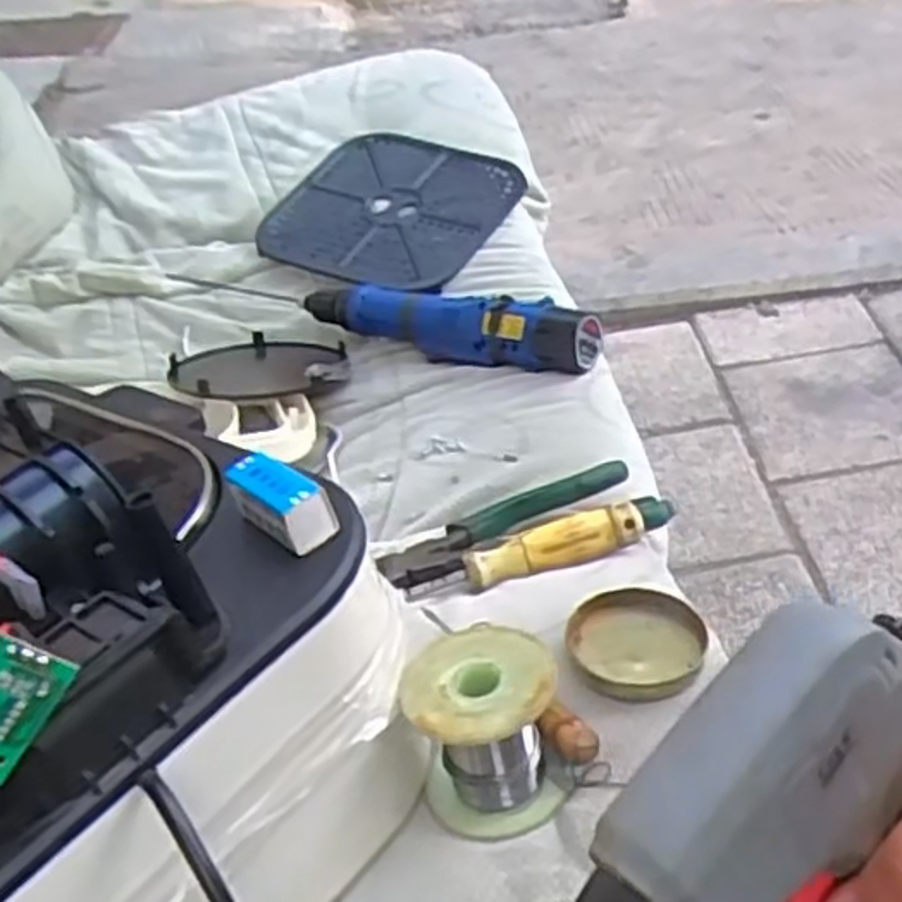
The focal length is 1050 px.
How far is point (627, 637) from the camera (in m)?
0.503
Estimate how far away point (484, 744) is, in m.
0.428
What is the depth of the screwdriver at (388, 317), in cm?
85.2
